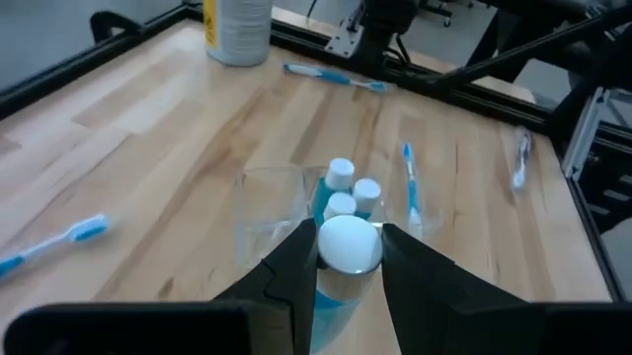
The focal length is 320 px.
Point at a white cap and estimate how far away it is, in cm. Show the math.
Position in the image: (339, 177)
Edge pixels: (327, 171), (351, 176)
Span in the image = sqrt((351 - 327)^2 + (176 - 171)^2) = 25 px
Actual span ≈ 2.1 cm
Depth = focal length * actual span / span in the image = 320 * 2.1 / 25 = 26.9 cm
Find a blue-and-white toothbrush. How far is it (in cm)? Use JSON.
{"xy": [378, 87], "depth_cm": 56.2}
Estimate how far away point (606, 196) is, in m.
0.61
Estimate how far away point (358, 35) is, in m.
0.65
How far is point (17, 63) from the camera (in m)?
1.72
